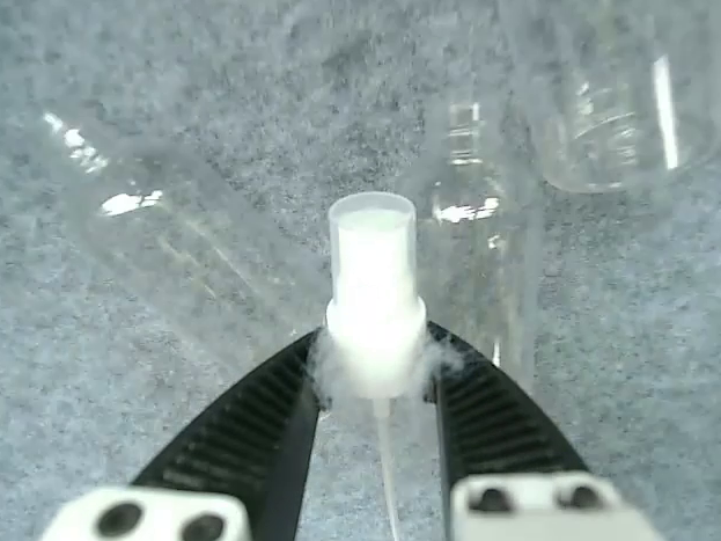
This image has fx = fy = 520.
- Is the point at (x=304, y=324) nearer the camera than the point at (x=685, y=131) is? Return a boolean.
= False
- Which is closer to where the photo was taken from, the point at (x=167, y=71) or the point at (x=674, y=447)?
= point at (x=167, y=71)
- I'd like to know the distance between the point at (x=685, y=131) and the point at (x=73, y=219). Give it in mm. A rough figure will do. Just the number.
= 190
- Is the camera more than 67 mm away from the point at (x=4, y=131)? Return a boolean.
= True
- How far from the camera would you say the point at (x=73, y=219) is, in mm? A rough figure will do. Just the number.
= 172
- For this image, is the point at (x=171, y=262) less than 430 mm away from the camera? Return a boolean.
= True
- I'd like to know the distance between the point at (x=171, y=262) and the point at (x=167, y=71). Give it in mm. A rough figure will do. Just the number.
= 63
